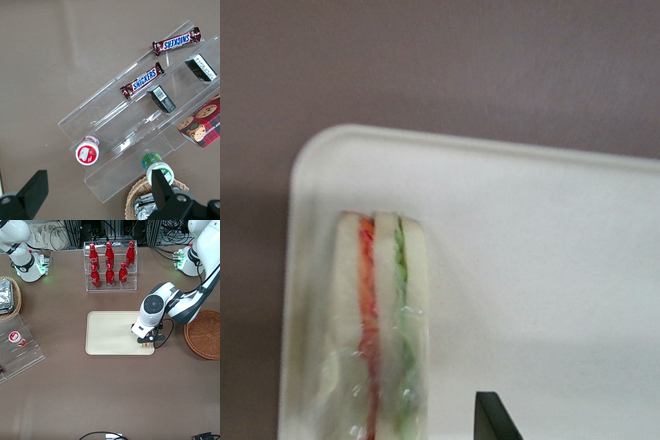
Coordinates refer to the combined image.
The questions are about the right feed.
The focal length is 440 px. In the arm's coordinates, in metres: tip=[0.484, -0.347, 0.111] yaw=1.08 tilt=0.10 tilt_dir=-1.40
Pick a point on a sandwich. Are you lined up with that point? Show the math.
Sandwich: at (379, 366)
Spot straight below the gripper: (362, 347)
Offset right in the image ~ 0.008 m
Offset up in the image ~ -0.007 m
Image right, in the arm's axes = (cos(yaw), sin(yaw)) = (cos(1.08), sin(1.08)) = (0.471, 0.882)
Image up, in the arm's axes = (-sin(yaw), cos(yaw)) = (-0.882, 0.471)
Move = offset right * image right + offset up * image up = 0.008 * (0.471, 0.882) + (-0.007) * (-0.882, 0.471) = (0.010, 0.004) m
New position = tip + move = (0.484, -0.347) + (0.010, 0.004) = (0.494, -0.343) m
Distance to move = sqrt(0.010**2 + 0.004**2) = 0.011 m
Lined up (within 0.02 m)? 0.011 < 0.02, so yes
